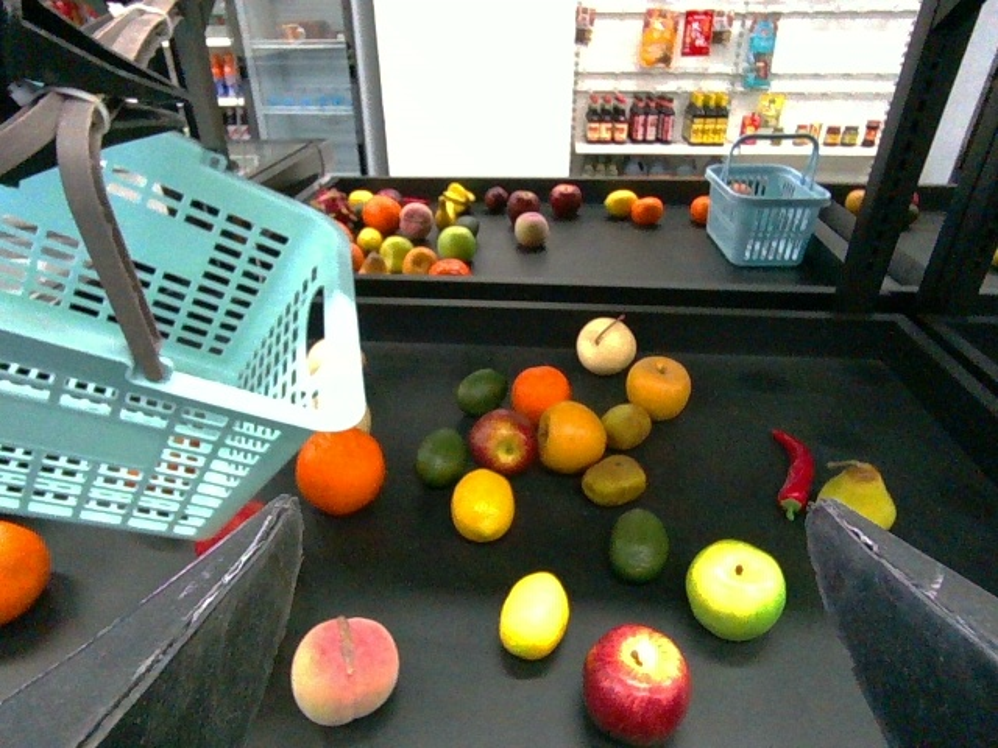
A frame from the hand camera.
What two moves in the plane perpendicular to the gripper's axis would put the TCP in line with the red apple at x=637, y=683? Move the gripper 3.7 in to the right and 13.8 in down.
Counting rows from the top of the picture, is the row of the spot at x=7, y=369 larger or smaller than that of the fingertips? The row number is smaller for the spot at x=7, y=369.
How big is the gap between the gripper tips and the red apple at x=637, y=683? I estimate 16.5 in.
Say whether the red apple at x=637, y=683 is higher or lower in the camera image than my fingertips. The red apple at x=637, y=683 is lower in the camera image.
